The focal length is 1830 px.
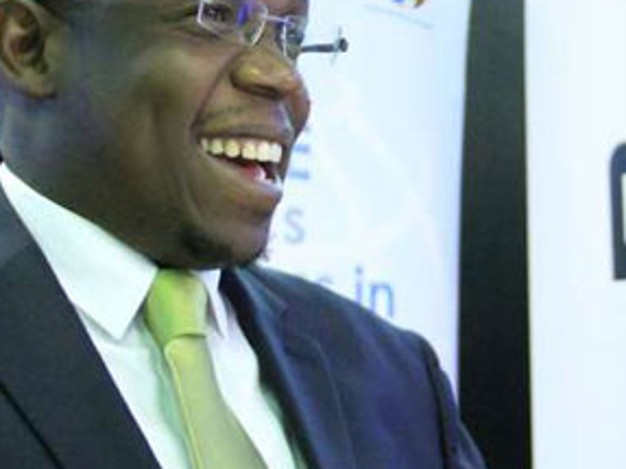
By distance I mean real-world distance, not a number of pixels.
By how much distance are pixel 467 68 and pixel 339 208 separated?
17.4 inches

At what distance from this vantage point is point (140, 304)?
1.37 m

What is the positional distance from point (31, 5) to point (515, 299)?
5.75 ft

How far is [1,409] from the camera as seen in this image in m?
1.23

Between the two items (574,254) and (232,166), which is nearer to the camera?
(232,166)

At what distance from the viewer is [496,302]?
10.1ft

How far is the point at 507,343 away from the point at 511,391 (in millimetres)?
86

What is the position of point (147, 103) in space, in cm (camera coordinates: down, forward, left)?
(-10, 142, 12)

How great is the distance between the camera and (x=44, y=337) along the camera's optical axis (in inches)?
50.1

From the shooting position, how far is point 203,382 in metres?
1.33

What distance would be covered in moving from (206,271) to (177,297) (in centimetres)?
6

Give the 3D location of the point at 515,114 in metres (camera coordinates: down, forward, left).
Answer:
(-0.21, 3.15, -0.35)

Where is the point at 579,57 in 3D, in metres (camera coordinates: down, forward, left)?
(-0.31, 3.20, -0.47)

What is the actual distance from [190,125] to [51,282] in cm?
18

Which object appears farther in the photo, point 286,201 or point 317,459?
point 286,201

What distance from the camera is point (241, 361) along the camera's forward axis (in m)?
1.40

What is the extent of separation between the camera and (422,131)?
2.97 meters

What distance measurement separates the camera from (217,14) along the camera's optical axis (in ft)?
4.67

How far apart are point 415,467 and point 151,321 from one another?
0.24 meters

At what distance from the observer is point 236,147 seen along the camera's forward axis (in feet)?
4.67

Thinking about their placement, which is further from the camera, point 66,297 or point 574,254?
point 574,254
